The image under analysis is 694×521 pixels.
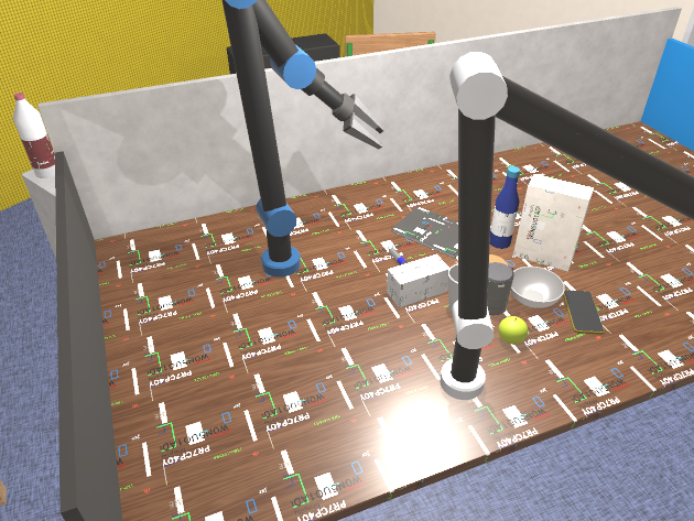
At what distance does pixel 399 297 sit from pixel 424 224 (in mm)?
347

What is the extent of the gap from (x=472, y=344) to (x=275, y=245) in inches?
23.11

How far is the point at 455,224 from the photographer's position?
1678 millimetres

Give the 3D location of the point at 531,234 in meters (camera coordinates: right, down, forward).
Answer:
(0.476, -0.068, 1.516)

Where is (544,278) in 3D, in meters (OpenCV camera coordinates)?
(0.495, 0.044, 1.469)

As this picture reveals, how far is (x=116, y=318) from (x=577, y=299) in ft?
3.669

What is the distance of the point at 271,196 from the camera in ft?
4.547

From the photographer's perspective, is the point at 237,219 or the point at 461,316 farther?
the point at 237,219

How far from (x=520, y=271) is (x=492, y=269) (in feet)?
0.462

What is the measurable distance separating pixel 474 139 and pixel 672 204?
0.302m

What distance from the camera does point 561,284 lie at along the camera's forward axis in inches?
56.19

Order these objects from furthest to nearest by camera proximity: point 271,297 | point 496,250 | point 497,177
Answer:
point 497,177 > point 496,250 > point 271,297

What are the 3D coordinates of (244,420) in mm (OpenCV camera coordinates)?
(-207, 321, 1181)

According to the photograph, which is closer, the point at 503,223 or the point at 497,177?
the point at 503,223

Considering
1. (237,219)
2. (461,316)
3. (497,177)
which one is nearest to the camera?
(461,316)

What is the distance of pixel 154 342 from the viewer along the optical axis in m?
1.350

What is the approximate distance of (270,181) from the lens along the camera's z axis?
4.458 feet

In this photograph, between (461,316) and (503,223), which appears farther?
(503,223)

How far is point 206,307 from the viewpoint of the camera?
143.6cm

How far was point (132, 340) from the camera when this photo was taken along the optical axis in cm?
135.3

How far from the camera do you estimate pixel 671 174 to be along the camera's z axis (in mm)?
834

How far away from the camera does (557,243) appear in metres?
1.495

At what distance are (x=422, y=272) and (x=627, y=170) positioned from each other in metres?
0.638
